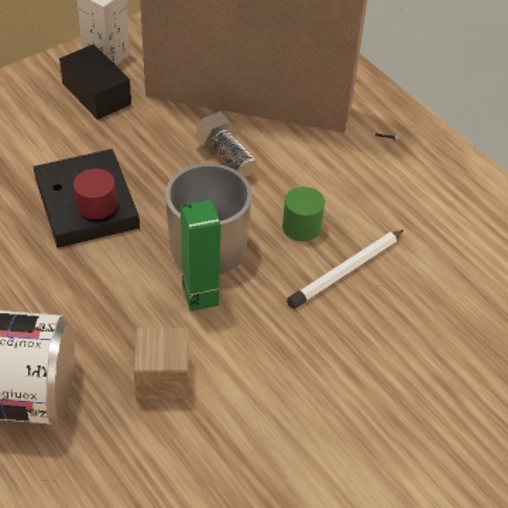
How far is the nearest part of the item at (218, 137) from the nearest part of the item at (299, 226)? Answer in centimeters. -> 5.1cm
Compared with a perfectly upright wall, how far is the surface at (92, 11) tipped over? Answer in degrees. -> 0°
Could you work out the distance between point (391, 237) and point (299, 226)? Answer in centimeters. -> 7.4cm
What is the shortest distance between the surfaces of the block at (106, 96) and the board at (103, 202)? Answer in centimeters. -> 5.6cm
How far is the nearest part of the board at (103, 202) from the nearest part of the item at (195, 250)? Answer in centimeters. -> 7.2cm
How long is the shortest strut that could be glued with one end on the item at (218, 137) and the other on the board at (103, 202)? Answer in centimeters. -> 7.1cm
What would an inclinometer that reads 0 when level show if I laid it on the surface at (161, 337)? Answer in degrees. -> 0°
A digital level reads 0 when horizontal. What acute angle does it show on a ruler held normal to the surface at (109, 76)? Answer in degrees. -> 90°
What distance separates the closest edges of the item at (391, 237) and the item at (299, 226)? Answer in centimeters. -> 3.5cm
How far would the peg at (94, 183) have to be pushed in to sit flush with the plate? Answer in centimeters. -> 2.5cm
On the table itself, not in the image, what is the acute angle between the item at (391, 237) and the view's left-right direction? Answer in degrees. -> 40°
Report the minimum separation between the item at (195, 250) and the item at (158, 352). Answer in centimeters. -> 4.2cm
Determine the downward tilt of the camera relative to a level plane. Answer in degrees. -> 49°
